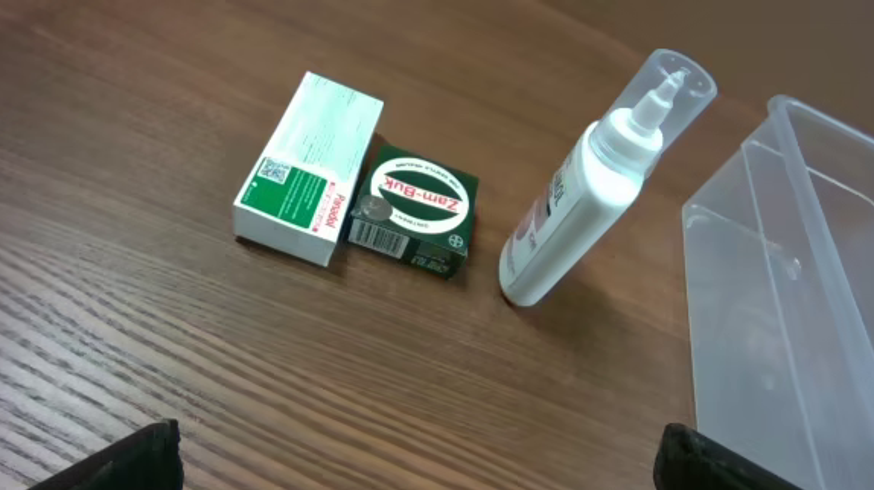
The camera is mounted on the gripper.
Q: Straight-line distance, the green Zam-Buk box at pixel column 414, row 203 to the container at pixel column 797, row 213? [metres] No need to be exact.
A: 0.20
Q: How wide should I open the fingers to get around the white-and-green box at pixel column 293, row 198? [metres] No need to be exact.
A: 0.05
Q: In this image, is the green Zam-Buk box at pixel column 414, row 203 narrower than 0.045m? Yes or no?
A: No
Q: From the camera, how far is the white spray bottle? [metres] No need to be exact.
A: 0.21
